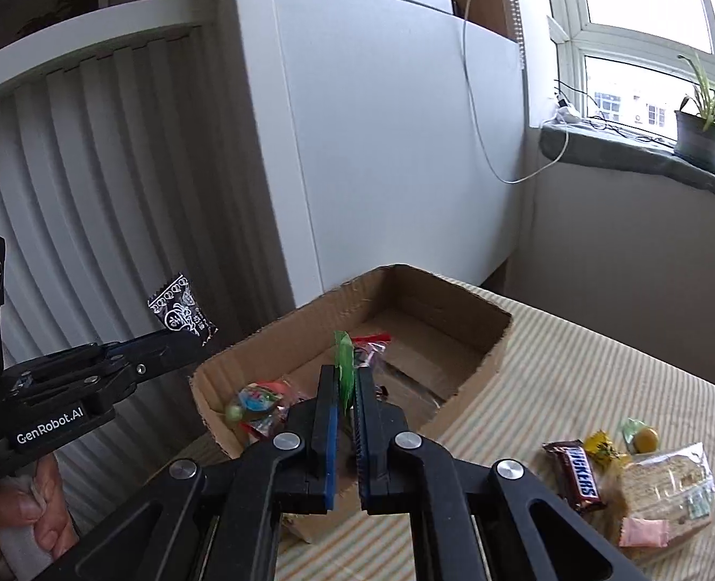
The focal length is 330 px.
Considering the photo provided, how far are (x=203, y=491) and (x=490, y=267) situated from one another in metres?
0.719

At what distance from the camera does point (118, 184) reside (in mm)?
268

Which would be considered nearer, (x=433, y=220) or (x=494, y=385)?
(x=494, y=385)

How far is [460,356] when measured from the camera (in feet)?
1.070

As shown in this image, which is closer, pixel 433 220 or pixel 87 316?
pixel 87 316

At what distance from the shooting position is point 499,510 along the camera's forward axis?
5.8cm

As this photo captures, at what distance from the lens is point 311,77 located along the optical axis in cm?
25.0

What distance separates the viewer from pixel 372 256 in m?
0.392

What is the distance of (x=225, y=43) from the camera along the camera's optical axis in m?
0.198

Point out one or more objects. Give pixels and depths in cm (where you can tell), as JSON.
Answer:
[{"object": "green packet", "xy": [344, 366]}, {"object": "chocolate bar", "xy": [579, 473], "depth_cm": 18.2}, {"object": "striped bed", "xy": [608, 372], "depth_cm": 27.4}, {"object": "yellow candy", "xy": [602, 446], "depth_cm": 20.4}, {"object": "pink wrapper", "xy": [643, 532]}, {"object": "cardboard box", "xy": [446, 322], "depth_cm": 35.2}]

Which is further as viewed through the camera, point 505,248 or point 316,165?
point 505,248

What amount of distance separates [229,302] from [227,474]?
37.4 centimetres

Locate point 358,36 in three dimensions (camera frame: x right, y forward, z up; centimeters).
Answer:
(0.5, 26.5, 25.7)

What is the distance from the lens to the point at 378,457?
0.071 m

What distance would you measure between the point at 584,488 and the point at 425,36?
1.656ft

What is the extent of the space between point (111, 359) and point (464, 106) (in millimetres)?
523

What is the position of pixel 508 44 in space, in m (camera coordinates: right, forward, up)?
(0.313, 0.482, 0.495)

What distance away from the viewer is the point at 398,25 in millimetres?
293
